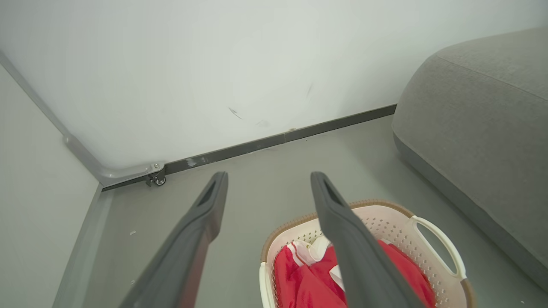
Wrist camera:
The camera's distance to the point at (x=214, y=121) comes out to 28.0 in.
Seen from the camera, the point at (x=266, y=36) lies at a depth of 23.1 in.
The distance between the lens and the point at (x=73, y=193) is 21.9 in.
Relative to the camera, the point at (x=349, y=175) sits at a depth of 27.0 in.
